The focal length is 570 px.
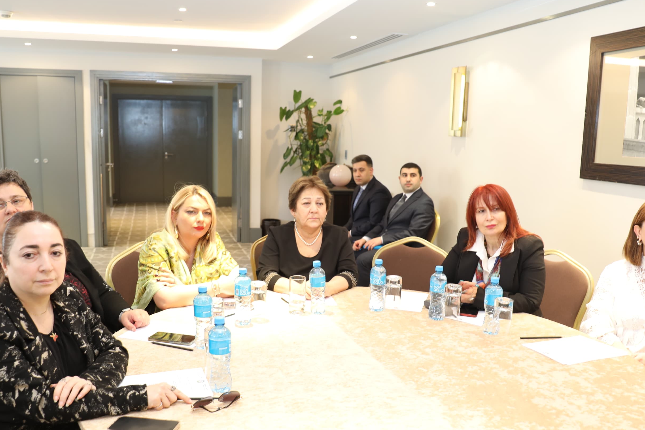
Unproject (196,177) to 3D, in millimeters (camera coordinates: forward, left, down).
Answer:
(14627, 3213, -958)

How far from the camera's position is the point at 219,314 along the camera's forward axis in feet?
8.29

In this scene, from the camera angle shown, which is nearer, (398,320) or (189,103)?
(398,320)

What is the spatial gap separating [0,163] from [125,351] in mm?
7331

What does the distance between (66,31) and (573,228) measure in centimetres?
650

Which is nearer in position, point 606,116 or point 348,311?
point 348,311

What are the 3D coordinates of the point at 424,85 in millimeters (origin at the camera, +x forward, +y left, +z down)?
(6241, -1094, -1382)

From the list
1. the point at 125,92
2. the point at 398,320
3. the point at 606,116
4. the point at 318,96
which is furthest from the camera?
the point at 125,92

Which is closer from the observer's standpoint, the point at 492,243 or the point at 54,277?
the point at 54,277

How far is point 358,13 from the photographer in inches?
212

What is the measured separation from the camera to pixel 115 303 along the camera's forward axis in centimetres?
264

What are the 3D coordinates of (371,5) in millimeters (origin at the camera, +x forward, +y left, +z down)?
(5018, -419, -1793)

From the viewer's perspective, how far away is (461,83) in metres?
5.44

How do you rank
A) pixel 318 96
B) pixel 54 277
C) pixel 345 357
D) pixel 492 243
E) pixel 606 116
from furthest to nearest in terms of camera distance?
pixel 318 96, pixel 606 116, pixel 492 243, pixel 345 357, pixel 54 277

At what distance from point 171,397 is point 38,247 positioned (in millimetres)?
616

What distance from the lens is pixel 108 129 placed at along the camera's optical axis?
9307mm

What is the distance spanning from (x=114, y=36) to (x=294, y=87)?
2.85 metres

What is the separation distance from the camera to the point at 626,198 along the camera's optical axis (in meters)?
3.72

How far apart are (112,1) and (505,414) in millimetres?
5767

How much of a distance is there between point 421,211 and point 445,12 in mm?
1823

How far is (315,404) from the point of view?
1.72 m

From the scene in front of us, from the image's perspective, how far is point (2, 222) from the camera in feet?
8.38

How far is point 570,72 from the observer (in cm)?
421
